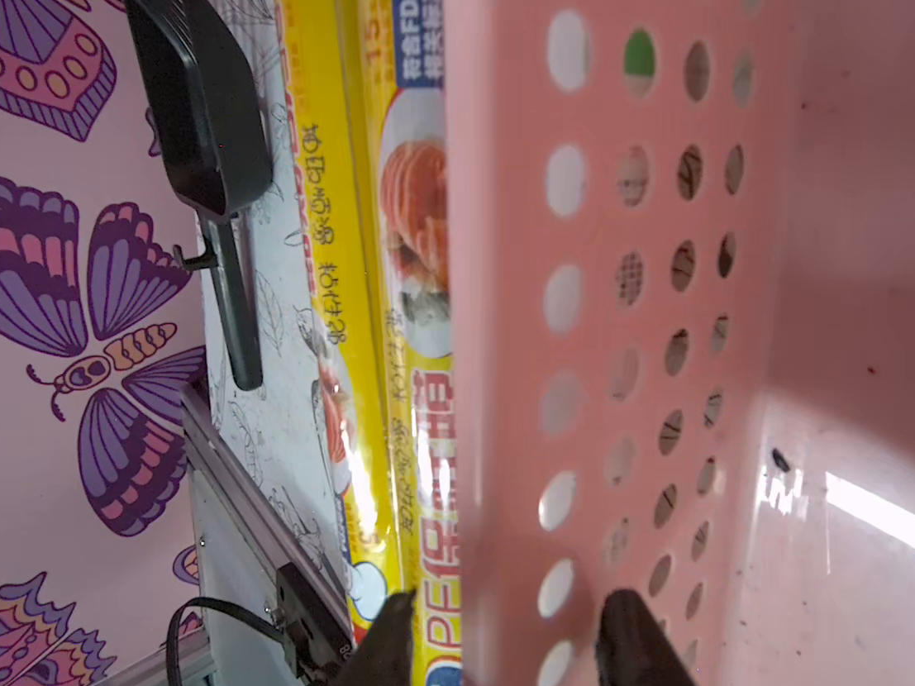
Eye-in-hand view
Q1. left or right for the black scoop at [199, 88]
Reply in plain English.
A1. Compared with the jaws, the black scoop at [199, 88] is off to the left.

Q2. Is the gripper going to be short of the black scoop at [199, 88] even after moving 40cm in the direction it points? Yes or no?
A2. no

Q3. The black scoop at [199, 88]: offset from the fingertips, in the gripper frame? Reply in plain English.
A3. In the gripper's own frame, the offset from the fingertips to the black scoop at [199, 88] is 15.4cm to the left, 5.6cm up and 22.4cm forward.

